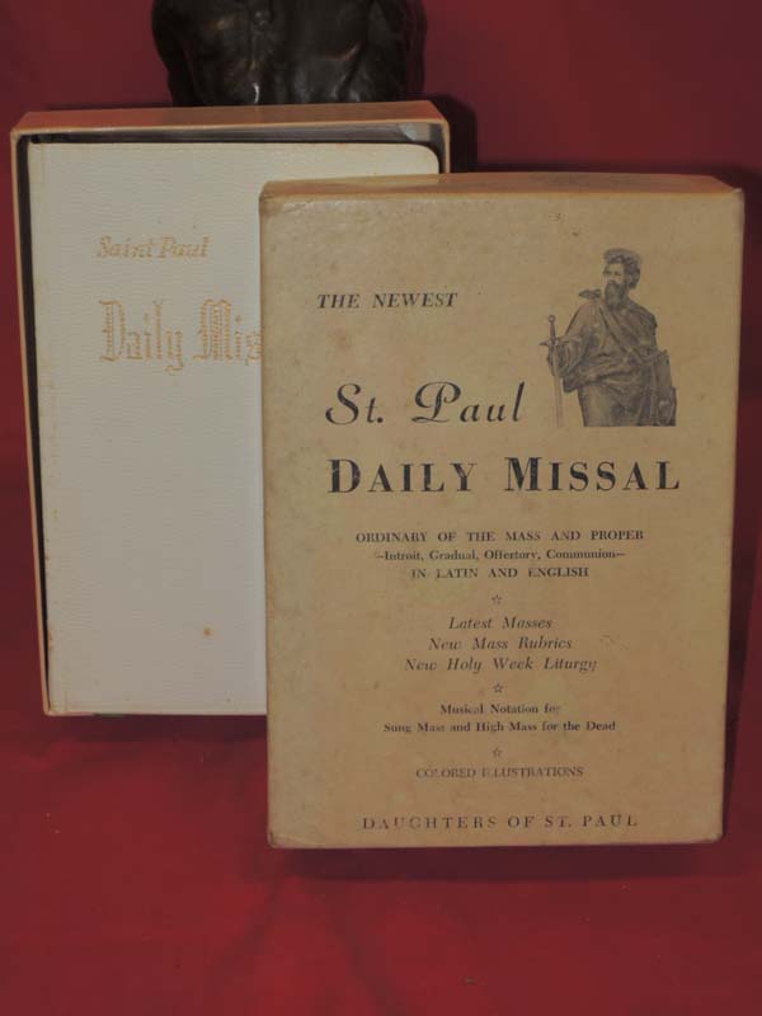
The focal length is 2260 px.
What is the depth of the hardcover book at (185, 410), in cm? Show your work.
Endpoints: (231, 109), (231, 714)
Actual size ≈ 17.5 cm
Size in pixels = 714 - 109 = 605 px
Distance = focal length * actual size / size in pixels = 2260 * 17.5 / 605 = 65.4 cm
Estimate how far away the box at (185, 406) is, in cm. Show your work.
Endpoints: (228, 109), (228, 715)
Actual size ≈ 17.6 cm
Size in pixels = 715 - 109 = 606 px
Distance = focal length * actual size / size in pixels = 2260 * 17.6 / 606 = 65.6 cm
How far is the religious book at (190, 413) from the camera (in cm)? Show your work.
Endpoints: (230, 108), (230, 713)
Actual size ≈ 17.5 cm
Size in pixels = 713 - 108 = 605 px
Distance = focal length * actual size / size in pixels = 2260 * 17.5 / 605 = 65.4 cm
